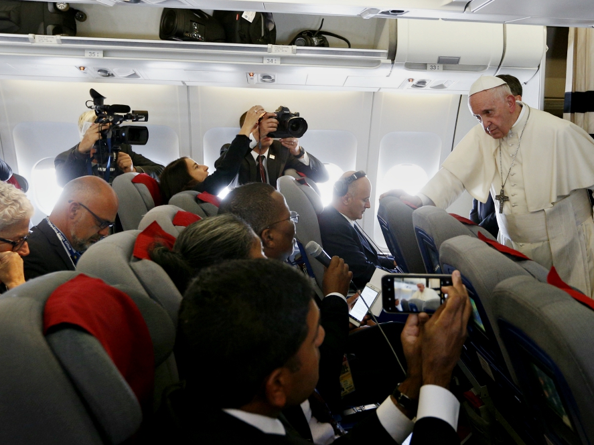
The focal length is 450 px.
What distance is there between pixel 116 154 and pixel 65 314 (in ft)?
10.9

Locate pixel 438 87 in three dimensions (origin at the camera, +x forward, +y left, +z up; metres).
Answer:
(5.39, -1.69, 1.61)

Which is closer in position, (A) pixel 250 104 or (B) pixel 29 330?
(B) pixel 29 330

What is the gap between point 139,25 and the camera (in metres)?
4.61

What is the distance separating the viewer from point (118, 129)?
360cm

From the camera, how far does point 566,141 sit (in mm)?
2702

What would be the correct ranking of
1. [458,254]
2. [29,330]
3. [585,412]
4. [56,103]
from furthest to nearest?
[56,103] > [458,254] > [585,412] > [29,330]

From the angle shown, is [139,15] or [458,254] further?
[139,15]

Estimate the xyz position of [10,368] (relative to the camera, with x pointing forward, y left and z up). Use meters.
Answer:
(0.70, 0.45, -0.23)

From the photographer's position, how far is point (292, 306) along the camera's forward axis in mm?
935

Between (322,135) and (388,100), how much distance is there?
3.28 ft

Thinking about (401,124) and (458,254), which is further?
(401,124)

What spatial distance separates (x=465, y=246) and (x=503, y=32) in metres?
4.05

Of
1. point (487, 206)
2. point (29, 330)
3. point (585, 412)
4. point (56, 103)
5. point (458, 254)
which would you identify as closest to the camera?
point (29, 330)

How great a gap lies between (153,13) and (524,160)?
12.3 feet

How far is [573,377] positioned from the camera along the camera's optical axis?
2.79 ft

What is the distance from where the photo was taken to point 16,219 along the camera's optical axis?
1.79 metres

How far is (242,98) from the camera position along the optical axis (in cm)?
597

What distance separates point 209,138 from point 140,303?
17.2 feet

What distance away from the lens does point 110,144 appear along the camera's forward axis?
358cm

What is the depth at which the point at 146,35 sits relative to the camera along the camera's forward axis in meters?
4.64

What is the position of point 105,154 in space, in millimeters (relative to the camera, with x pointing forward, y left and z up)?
(3664, 1575, 561)

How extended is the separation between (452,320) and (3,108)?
6398mm
